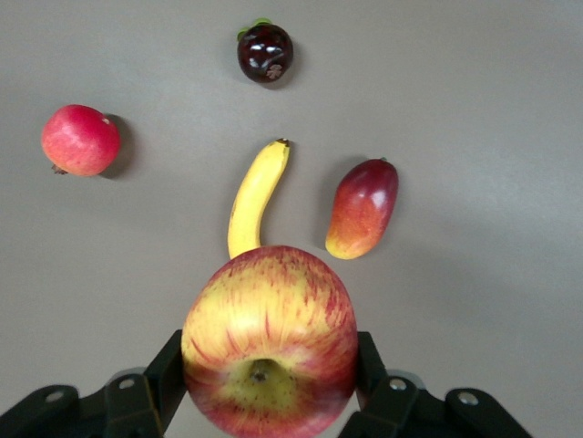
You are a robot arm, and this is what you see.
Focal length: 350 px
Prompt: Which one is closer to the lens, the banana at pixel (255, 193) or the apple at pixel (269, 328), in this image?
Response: The apple.

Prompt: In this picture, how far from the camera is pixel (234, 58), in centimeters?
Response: 41.5 cm.

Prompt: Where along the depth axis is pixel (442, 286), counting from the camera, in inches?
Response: 17.6 in.

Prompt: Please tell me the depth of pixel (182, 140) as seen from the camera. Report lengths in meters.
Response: 0.438 m.

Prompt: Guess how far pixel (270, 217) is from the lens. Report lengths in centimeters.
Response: 44.8 cm.

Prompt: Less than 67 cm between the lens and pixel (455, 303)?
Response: Yes.

